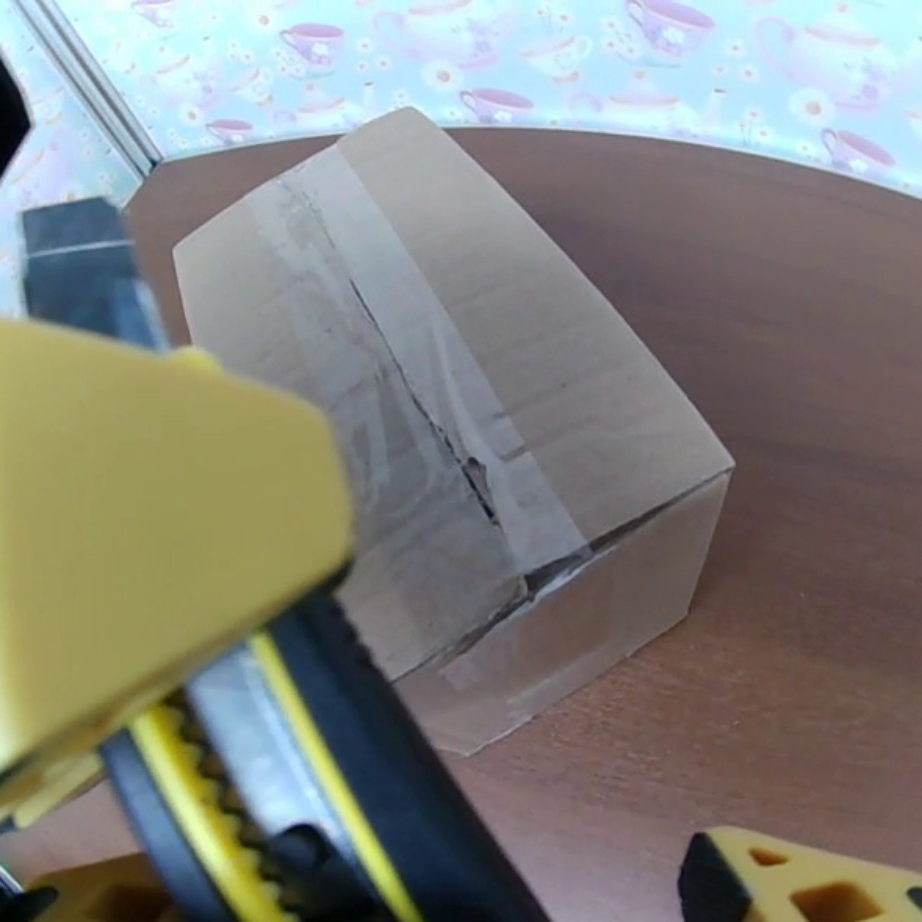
1. Figure out the distance from the fingertips to the cardboard box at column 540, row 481.
Options: 10.1 centimetres | 4.9 centimetres
10.1 centimetres
